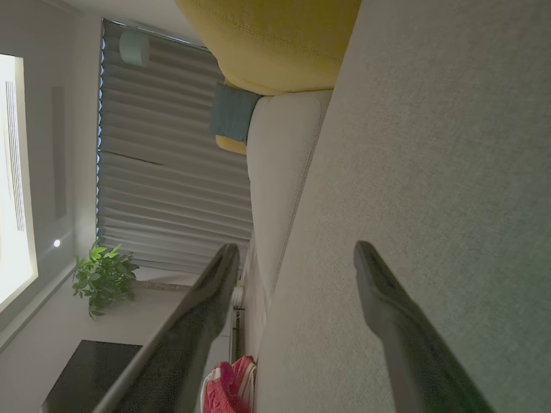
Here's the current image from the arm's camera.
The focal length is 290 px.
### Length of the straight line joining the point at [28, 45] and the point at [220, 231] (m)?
2.73m

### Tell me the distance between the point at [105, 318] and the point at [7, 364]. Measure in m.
0.88m

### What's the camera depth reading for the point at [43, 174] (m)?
3.19m

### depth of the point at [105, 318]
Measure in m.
3.14m

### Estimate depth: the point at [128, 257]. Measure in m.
3.46m

